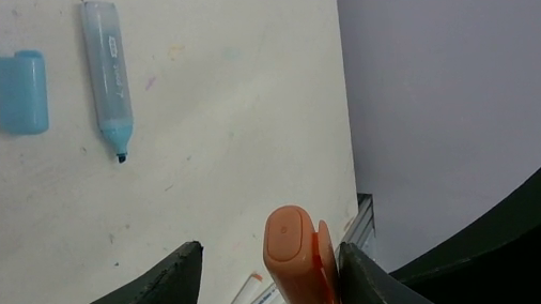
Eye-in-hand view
- How far apart are the fingertips and the blue cap located at (19, 75)? Use centimetres. Digits only.
= 16.9
- would 7.5cm of forward travel leave the gripper short of the pale blue highlighter located at (101, 16)
Return a boolean.
= true
- Which way to the pale blue highlighter located at (101, 16) from the tool tip, left or right?
= left
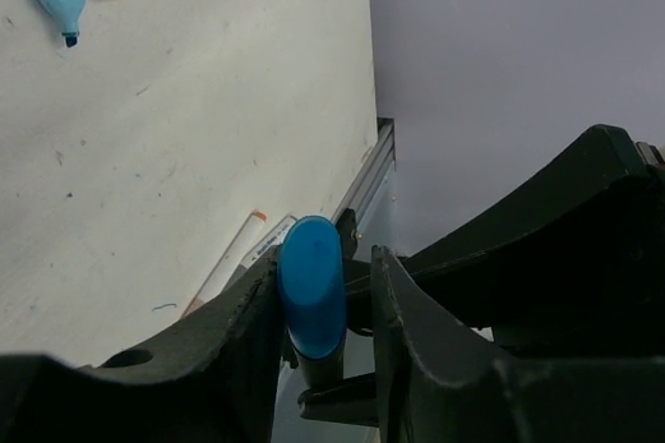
- How far apart are the fingertips and the dark blue rounded plastic cap located at (309, 270)? Use centimetres. Digits only.
= 3.4
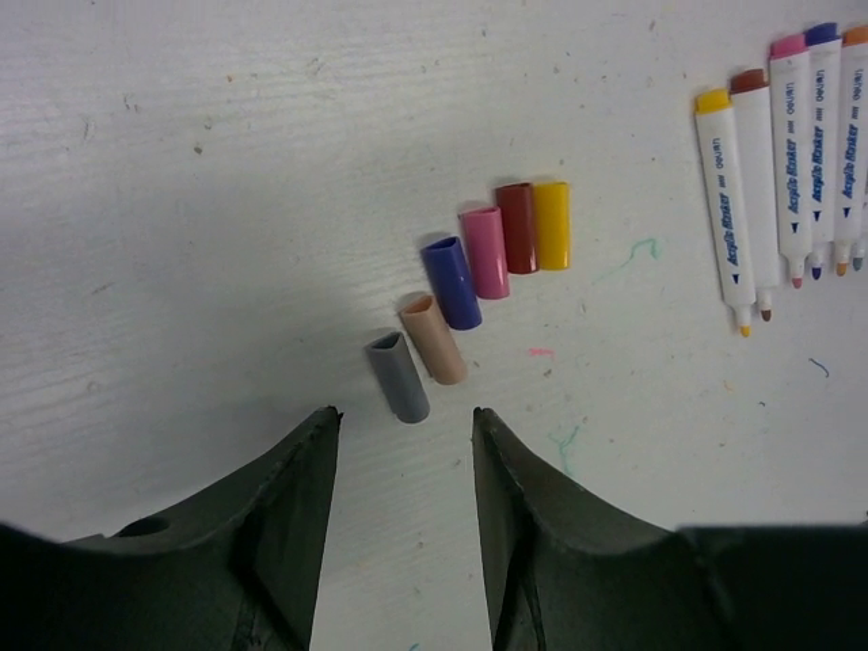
- How far apart are the fingertips and the highlighter located at (715, 115)? Use centimetres. Digits only.
= 16.5
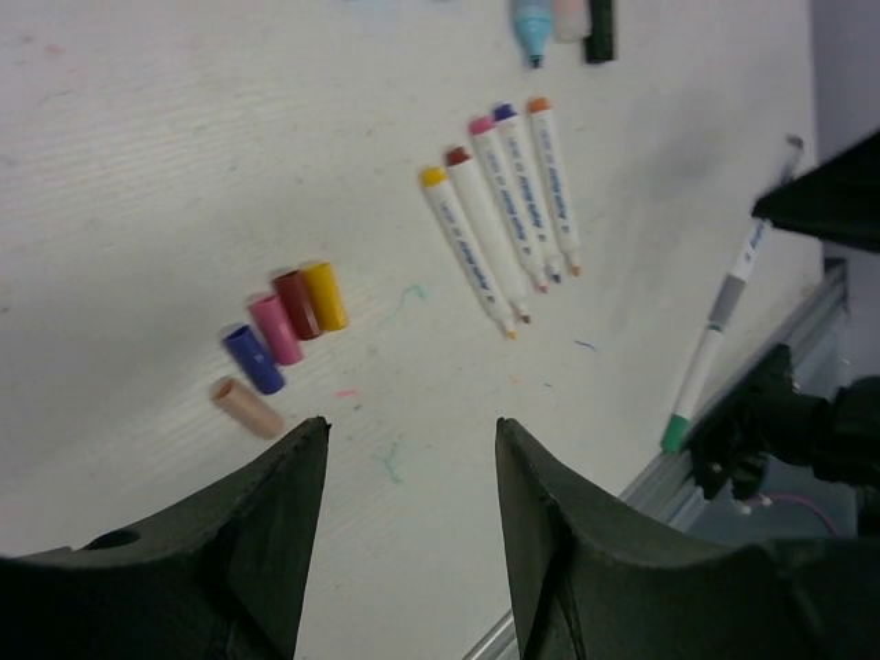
- How far apart are the fingertips and the orange cap located at (539, 103)? Use centimetres. Digits only.
= 23.9
